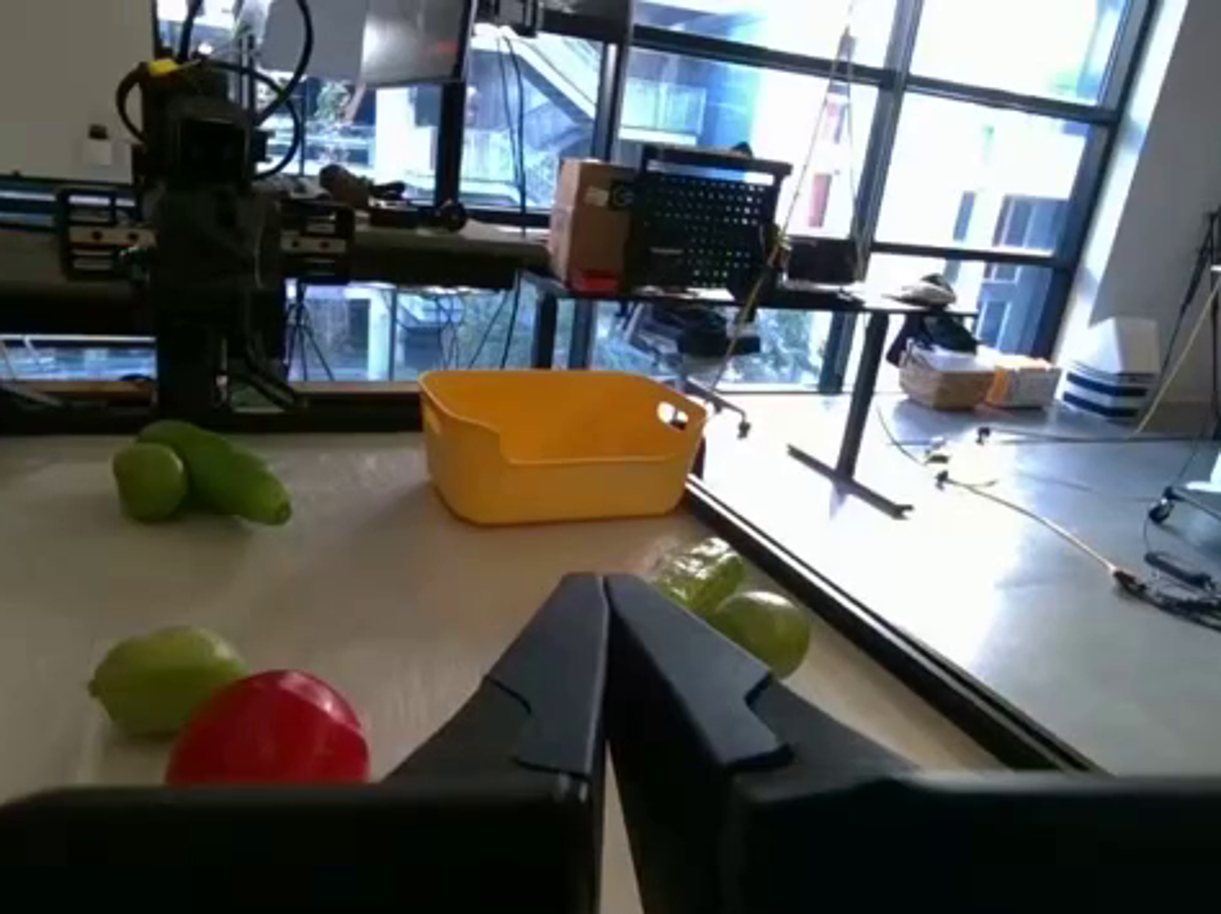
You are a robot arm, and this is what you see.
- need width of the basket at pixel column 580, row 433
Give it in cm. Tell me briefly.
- About 19.6 cm across.
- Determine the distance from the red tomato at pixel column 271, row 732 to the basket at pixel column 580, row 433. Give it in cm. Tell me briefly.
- 46.1 cm or so.
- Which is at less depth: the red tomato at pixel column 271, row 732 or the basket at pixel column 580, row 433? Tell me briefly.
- Closer: the red tomato
